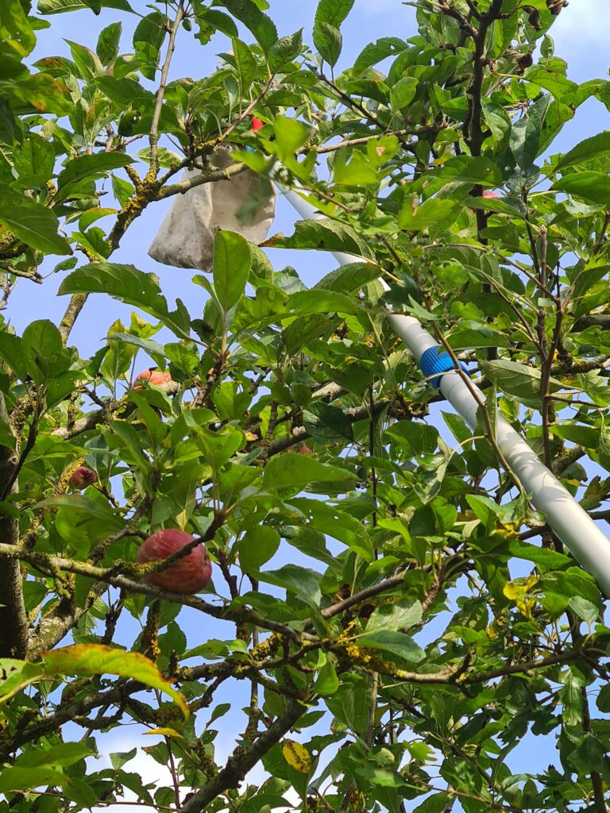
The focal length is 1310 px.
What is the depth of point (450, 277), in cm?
102.8
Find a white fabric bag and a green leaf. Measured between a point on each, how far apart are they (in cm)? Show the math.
White fabric bag: pixel (210, 216), depth ≈ 157.0 cm
Green leaf: pixel (109, 667), depth ≈ 75.9 cm
Gap across the image ≈ 38.0 cm
Depth gap = 157.0 − 75.9 = 81.1 cm
Distance = √(gap across the image² + depth gap²) = √(38.0² + 81.1²) = 89.6 cm
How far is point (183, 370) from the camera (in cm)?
110.4
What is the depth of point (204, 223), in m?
1.550
